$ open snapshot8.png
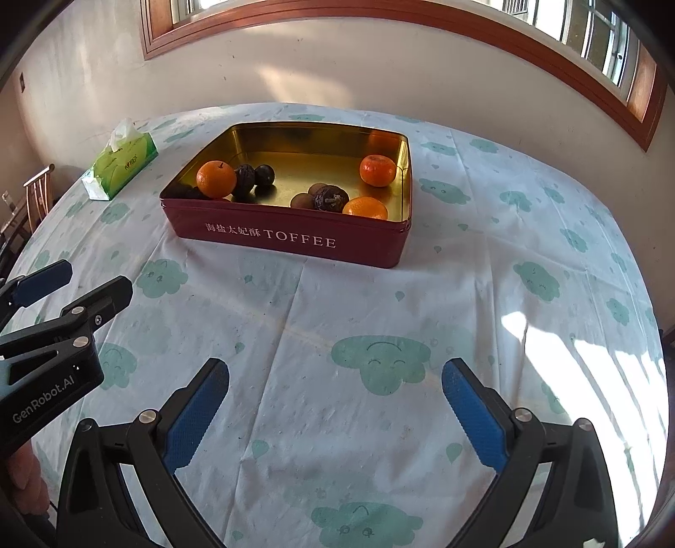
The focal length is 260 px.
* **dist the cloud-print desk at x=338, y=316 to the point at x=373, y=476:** 4.6in
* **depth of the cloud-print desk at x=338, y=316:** 7.6in
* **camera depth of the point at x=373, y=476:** 5.1in
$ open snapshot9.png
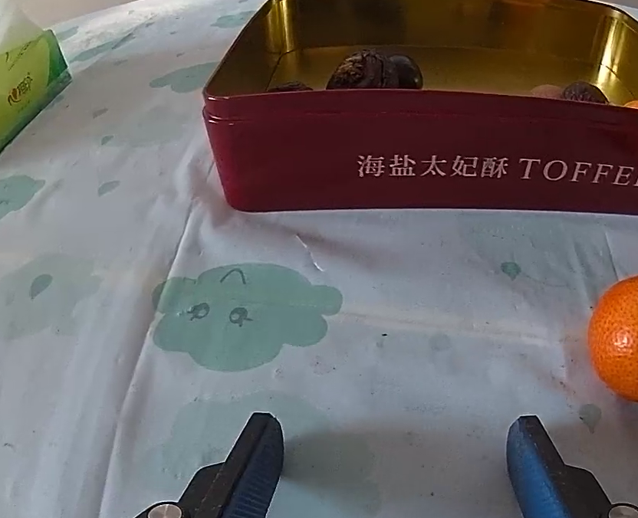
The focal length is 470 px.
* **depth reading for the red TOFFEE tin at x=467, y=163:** 6.6in
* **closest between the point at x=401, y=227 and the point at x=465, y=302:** the point at x=465, y=302
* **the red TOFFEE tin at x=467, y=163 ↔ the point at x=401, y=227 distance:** 1.4in
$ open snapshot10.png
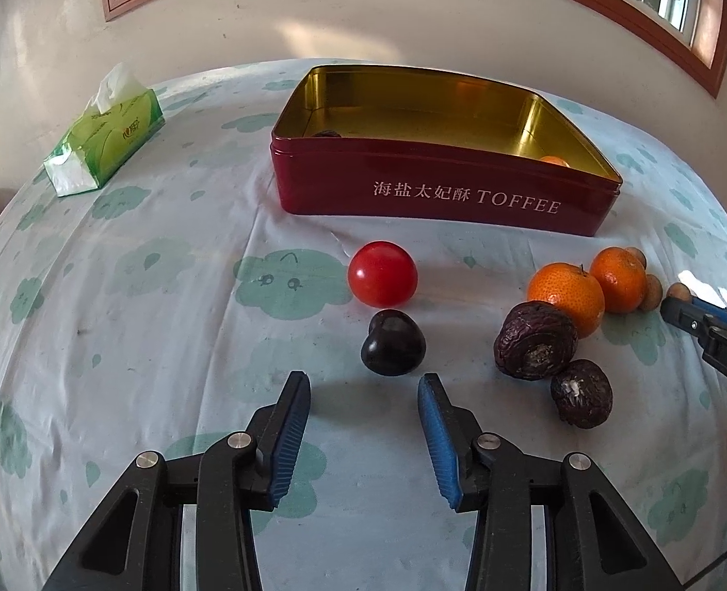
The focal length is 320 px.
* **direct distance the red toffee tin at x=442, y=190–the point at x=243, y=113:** 10.0in
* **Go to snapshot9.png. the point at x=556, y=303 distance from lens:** 5.7in
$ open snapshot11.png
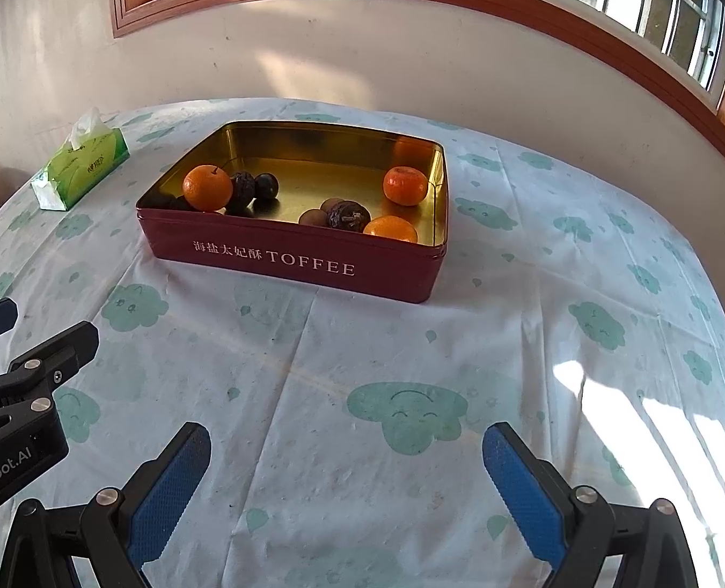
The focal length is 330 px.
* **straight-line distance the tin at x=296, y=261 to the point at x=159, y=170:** 10.9in
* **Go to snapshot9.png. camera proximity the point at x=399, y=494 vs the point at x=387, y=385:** the point at x=399, y=494
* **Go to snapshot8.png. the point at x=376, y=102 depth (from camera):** 19.8in
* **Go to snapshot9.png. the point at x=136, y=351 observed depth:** 6.0in
